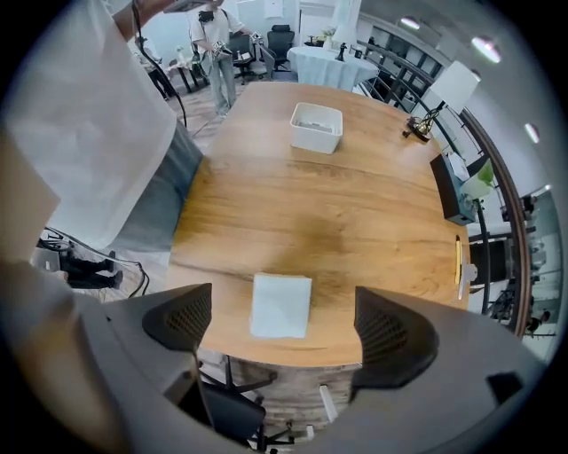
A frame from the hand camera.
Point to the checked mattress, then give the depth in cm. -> not visible
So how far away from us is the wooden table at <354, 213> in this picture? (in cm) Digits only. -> 29.1
